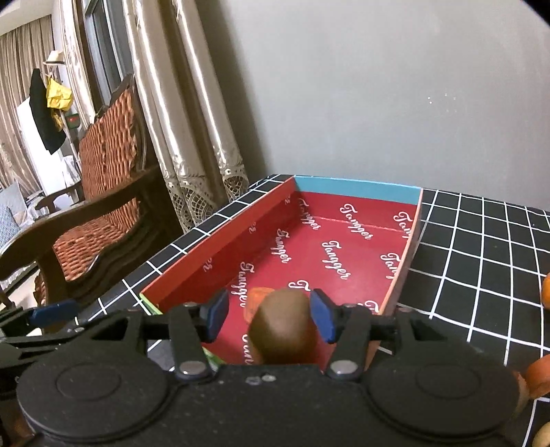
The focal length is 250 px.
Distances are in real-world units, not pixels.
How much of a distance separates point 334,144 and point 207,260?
35.2 centimetres

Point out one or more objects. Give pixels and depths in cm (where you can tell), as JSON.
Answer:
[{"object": "orange fruit", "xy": [256, 303]}, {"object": "brown kiwi-like fruit", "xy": [284, 327]}, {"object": "box", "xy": [355, 252], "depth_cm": 26.0}]

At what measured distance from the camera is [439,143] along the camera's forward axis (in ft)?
1.059

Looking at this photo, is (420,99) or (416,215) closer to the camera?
(416,215)

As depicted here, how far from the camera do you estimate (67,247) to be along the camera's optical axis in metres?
0.882

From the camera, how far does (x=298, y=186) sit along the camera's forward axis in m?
0.332

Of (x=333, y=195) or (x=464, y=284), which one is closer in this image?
(x=464, y=284)

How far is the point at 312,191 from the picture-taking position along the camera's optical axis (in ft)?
1.060

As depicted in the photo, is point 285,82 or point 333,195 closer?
point 333,195

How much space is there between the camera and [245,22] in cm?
41.4

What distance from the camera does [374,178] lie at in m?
0.441

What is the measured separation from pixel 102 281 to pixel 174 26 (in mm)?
689

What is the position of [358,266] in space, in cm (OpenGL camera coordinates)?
(9.0, -3.2, -24.1)

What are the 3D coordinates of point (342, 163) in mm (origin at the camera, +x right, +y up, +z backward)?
(145, 140, -473)

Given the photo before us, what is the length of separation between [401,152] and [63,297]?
828 mm

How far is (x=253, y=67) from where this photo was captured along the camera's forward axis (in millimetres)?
477

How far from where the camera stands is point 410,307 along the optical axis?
0.607 feet

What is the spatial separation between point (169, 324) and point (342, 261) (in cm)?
20.7
